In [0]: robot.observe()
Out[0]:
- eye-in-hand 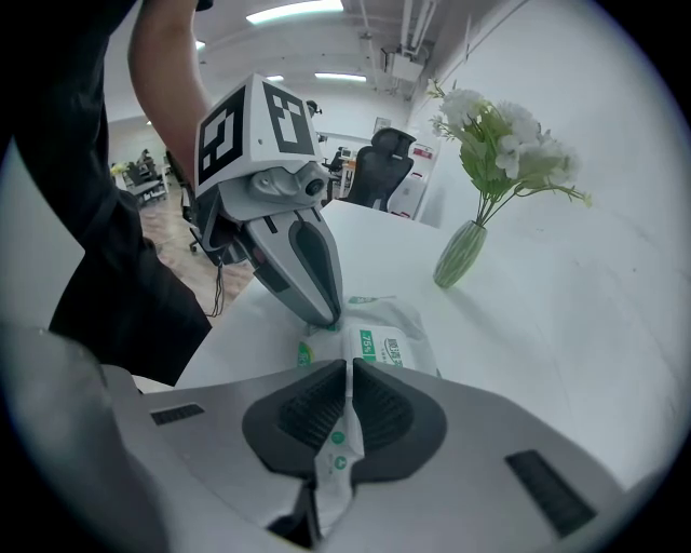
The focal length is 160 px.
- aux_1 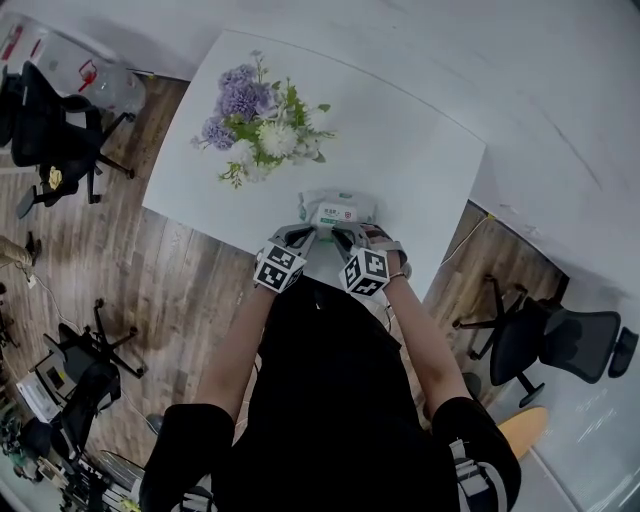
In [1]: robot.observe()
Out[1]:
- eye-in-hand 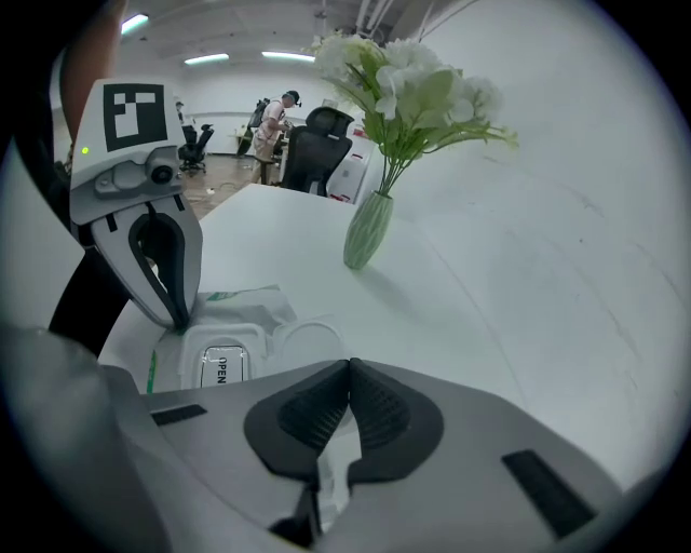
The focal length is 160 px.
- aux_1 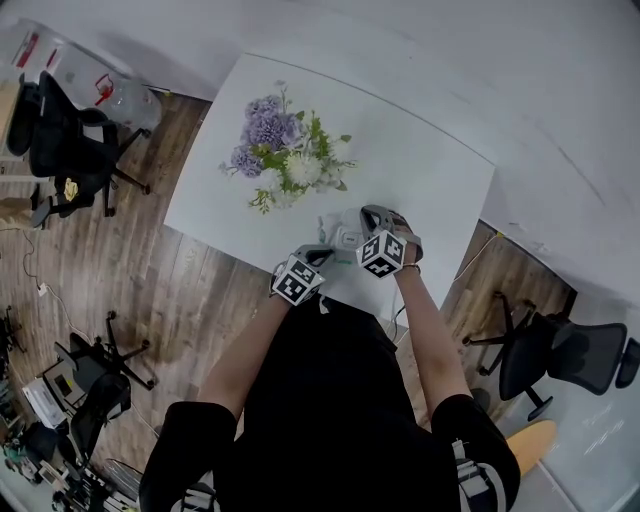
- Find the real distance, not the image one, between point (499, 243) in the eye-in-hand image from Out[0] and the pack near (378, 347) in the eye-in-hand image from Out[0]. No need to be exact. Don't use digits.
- sixty-five centimetres
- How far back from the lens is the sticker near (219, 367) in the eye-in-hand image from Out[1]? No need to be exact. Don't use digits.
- nine centimetres
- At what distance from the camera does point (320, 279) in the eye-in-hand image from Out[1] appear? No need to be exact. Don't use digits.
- twenty-five centimetres
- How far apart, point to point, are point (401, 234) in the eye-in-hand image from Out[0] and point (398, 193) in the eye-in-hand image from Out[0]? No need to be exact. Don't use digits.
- one hundred thirty-six centimetres
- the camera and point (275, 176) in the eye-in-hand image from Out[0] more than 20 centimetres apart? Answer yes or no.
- no
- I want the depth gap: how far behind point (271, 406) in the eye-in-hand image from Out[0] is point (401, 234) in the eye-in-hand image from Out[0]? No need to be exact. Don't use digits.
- forty centimetres
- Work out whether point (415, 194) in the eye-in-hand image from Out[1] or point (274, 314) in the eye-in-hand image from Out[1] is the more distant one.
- point (415, 194) in the eye-in-hand image from Out[1]
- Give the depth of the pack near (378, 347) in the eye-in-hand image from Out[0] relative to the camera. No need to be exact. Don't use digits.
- fourteen centimetres
